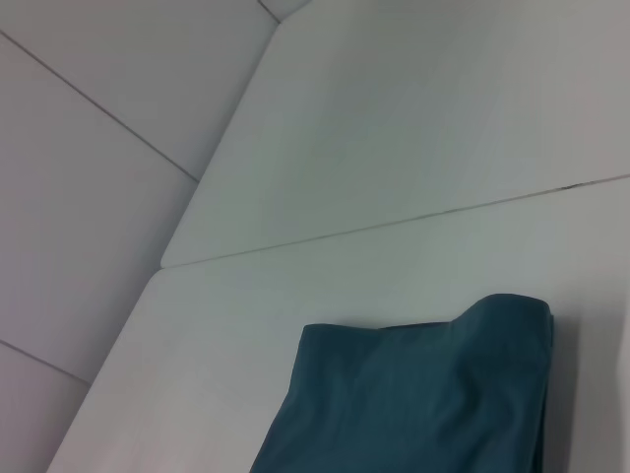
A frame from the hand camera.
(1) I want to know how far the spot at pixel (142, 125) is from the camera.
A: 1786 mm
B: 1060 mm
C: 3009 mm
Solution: B
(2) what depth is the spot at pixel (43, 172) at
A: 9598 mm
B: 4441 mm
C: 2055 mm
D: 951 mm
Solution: D
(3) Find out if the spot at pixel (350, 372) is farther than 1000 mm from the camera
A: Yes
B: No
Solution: B
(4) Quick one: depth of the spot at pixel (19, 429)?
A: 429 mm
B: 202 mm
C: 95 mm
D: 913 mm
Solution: D
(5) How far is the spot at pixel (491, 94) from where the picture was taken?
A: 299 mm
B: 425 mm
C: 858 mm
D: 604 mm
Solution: D
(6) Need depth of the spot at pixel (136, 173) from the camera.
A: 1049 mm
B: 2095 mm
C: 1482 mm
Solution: A
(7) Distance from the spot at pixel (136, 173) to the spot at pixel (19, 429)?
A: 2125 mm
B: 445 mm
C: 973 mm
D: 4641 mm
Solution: B
